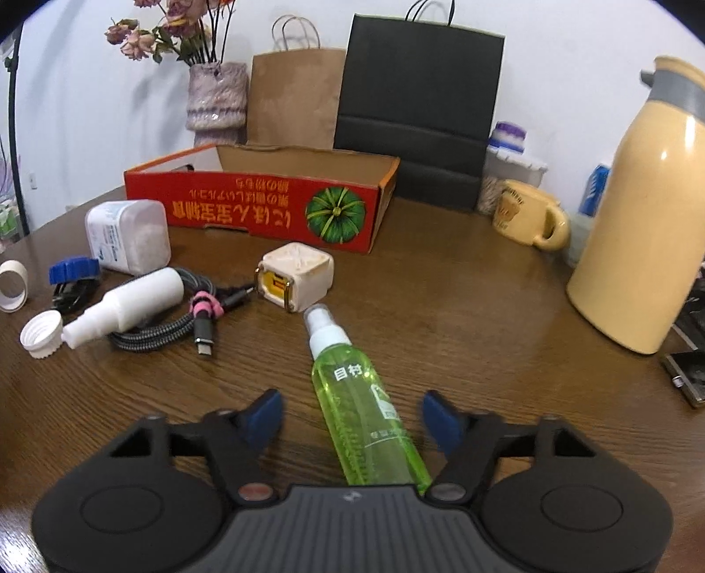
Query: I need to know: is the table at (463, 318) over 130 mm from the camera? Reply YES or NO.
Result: YES
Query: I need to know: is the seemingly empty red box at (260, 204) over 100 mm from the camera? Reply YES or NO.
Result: YES
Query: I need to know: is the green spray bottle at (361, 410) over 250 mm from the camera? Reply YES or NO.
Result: NO
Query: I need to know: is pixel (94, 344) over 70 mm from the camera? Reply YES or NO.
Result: YES
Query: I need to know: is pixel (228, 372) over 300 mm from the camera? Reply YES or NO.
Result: NO
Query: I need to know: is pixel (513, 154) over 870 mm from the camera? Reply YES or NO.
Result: NO
